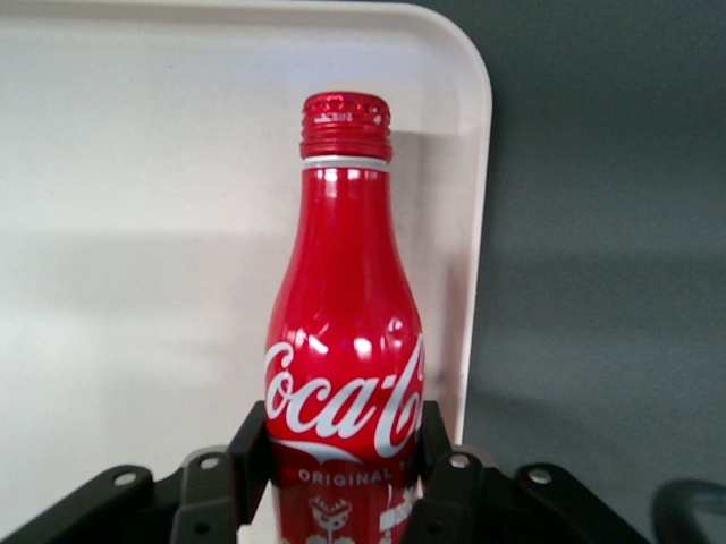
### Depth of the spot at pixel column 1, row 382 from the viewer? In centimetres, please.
19.3cm

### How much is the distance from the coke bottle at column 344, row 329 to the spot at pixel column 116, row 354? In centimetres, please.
12.4cm

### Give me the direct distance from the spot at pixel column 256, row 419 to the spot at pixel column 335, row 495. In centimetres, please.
3.3cm

